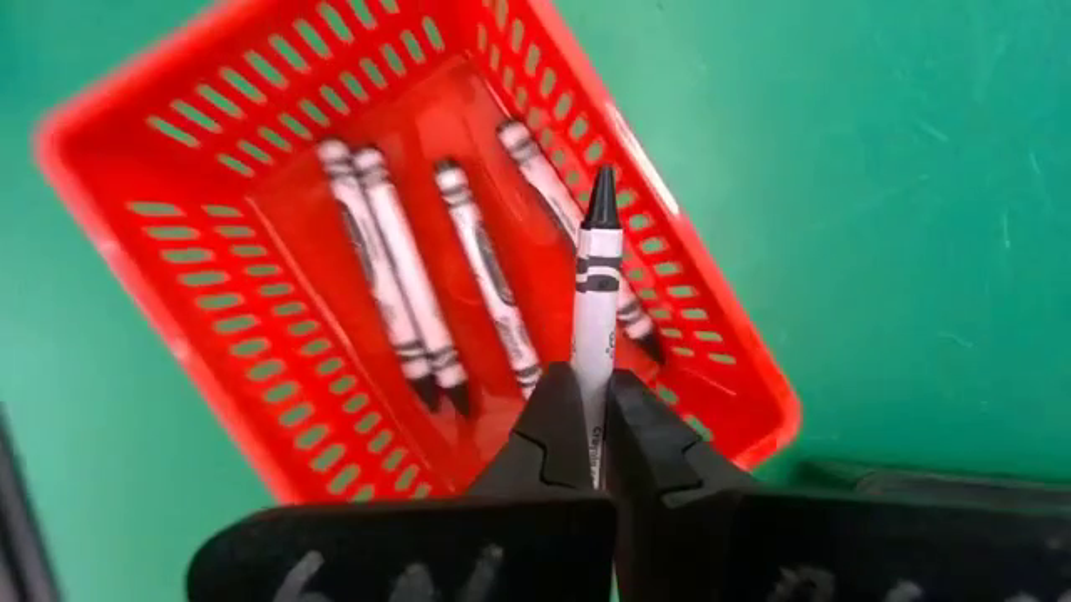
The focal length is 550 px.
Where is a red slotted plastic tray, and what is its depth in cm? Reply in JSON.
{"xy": [176, 149], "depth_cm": 14.0}
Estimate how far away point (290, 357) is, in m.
0.15
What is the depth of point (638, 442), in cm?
7.3
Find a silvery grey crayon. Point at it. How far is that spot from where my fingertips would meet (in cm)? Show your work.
Where the fingertips would meet: at (594, 396), depth: about 10.9 cm
Silvery grey crayon: at (370, 161), depth: about 16.6 cm
Forward = object depth - fingertip depth = 16.6 - 10.9 = 5.7 cm
Right of the fingertips: about -6.3 cm
Down from the fingertips: about -6.2 cm
Straight-line distance = sqrt(forward^2 + right^2 + down^2) = sqrt(5.7^2 + (-6.3)^2 + (-6.2)^2) = 10.5 cm
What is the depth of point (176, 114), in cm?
13.1
